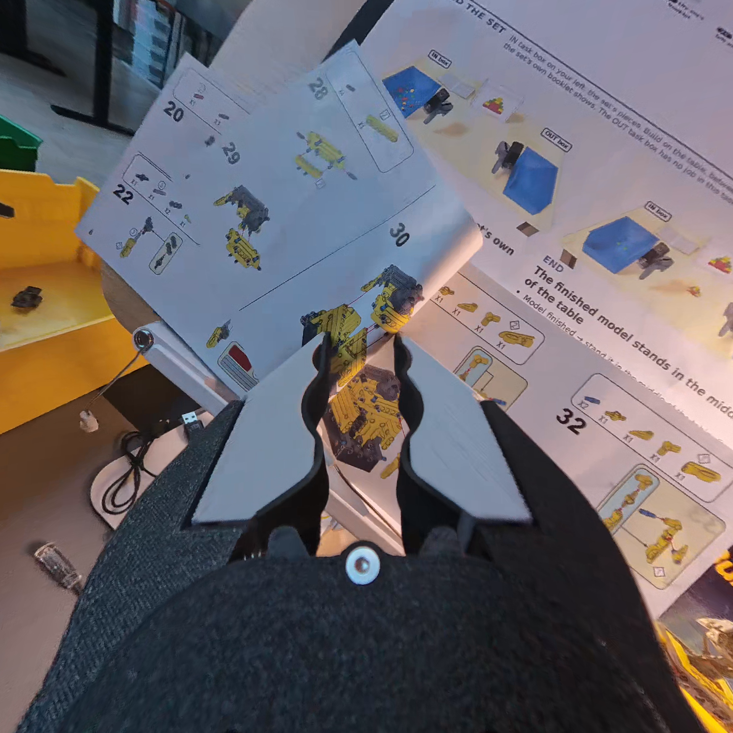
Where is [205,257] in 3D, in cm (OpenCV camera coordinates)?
(-8.9, -6.0, 17.0)

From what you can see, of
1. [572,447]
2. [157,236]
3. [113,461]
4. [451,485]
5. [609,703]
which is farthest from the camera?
[113,461]

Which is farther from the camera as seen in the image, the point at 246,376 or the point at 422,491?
the point at 246,376

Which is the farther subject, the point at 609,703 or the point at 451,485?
the point at 451,485

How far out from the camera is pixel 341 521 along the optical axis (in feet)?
0.505

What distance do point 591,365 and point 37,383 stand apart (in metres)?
0.359

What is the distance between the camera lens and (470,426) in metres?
0.084

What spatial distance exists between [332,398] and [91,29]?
6257 mm

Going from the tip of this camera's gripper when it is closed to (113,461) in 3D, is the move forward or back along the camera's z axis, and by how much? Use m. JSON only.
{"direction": "forward", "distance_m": 0.107}

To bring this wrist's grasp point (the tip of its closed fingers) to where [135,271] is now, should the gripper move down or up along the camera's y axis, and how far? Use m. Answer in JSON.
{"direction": "up", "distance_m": 0.041}

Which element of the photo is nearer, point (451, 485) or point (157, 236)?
point (451, 485)

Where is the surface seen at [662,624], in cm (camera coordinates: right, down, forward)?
(26.8, 23.4, 27.9)

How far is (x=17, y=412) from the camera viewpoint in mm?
234

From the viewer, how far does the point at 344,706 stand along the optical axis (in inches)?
1.50

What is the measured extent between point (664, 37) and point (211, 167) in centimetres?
24.1

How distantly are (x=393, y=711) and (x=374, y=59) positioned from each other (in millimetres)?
239

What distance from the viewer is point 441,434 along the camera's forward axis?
8.2cm

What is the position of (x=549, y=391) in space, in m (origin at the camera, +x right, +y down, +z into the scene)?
(0.086, 0.012, 0.145)

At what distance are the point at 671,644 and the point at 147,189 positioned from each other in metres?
0.544

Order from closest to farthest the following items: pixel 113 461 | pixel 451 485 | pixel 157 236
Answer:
pixel 451 485 → pixel 157 236 → pixel 113 461

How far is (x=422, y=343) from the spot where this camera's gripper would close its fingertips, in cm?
2.9

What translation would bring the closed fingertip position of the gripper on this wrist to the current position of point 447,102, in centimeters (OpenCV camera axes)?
(4.2, -12.2, 0.6)

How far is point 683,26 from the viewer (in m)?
0.154

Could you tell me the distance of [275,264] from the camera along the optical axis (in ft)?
0.524

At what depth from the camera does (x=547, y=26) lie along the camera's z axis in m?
0.156

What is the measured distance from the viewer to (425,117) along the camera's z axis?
0.160 meters

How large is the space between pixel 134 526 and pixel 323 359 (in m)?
0.071
